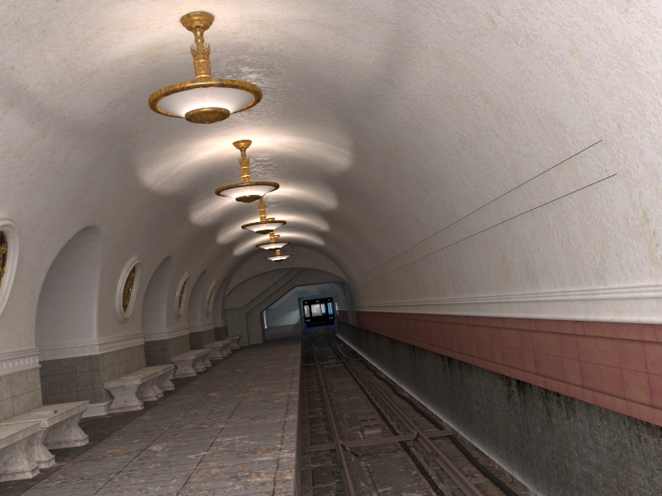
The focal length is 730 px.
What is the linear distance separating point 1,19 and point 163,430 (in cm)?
554

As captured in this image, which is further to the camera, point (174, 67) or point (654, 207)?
point (174, 67)

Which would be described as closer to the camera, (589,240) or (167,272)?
(589,240)

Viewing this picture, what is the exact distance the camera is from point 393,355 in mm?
20178

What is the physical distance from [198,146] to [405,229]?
3875 mm

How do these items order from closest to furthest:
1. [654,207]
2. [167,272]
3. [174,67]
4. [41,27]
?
[654,207] → [41,27] → [174,67] → [167,272]

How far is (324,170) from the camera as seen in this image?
42.9ft

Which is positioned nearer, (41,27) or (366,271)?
(41,27)

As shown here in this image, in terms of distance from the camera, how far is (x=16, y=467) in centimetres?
696

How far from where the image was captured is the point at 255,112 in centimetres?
976

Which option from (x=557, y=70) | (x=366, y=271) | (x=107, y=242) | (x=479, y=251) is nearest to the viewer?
(x=557, y=70)

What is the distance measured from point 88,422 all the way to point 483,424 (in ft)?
19.1

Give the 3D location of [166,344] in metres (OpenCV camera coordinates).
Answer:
(-4.00, 2.35, 17.63)

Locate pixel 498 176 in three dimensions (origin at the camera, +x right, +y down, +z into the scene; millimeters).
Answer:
(1577, -674, 6936)

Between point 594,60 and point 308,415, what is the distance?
1273cm

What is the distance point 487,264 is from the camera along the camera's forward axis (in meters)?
8.54

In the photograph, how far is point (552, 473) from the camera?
7461 mm

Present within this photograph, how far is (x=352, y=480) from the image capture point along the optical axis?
9.34 meters

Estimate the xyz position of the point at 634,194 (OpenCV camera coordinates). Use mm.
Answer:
(1904, -335, 4645)

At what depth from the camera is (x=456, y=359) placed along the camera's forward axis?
11104 millimetres

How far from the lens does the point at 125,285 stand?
43.6ft

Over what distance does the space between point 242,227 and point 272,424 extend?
781cm

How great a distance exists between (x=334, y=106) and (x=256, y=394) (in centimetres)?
536
